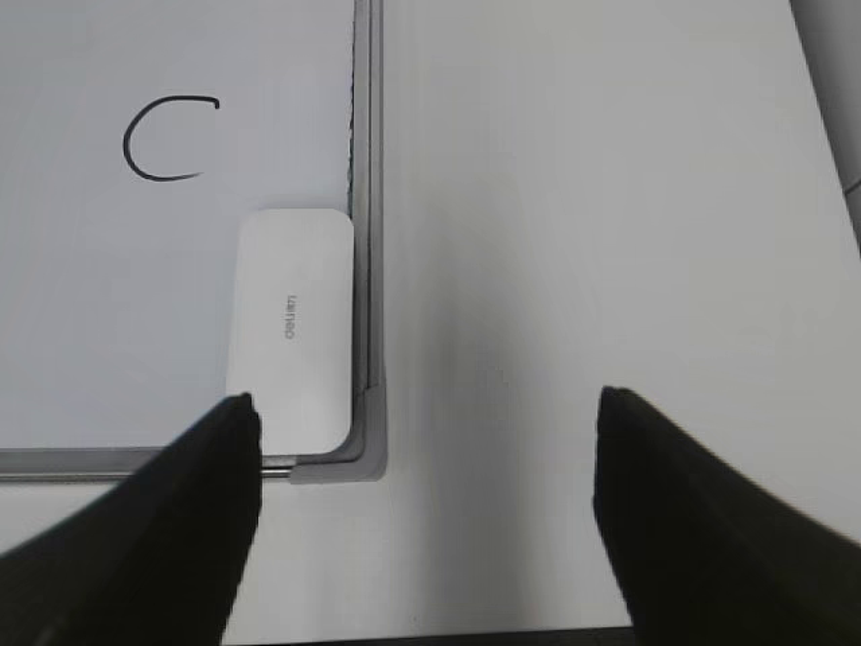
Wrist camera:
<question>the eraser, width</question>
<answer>6.3 centimeters</answer>
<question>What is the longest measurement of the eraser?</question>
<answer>13.5 centimeters</answer>
